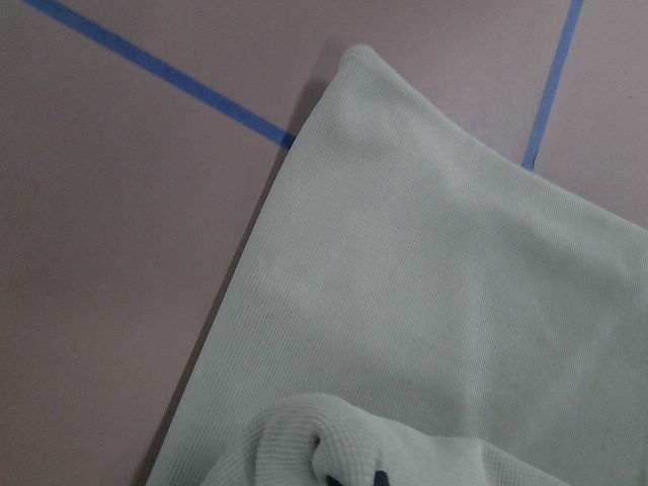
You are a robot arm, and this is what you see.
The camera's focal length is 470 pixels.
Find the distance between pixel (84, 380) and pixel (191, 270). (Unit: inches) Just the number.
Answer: 2.9
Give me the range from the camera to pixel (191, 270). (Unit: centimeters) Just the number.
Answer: 25.7
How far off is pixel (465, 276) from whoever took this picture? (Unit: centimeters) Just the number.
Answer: 30.4
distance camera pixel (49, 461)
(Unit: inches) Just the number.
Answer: 8.7
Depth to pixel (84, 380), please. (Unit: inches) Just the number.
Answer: 9.2
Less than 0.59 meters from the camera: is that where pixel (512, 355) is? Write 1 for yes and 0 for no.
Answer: 1
